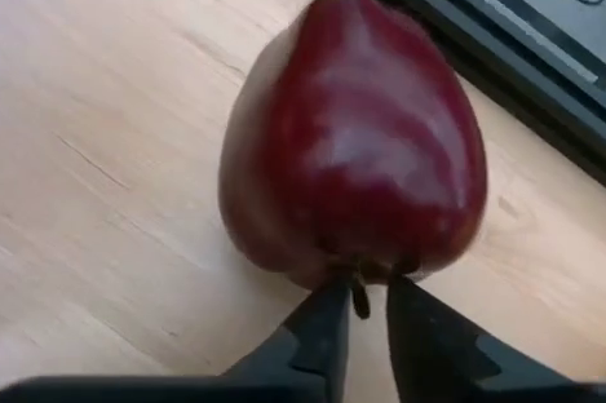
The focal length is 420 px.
1. The gripper should point straight at the fruit @ [353, 177]. How far must it move in each in-plane direction? In millimeters, please. Leave out the unit. Count right and down as positive.
(-6, -33)
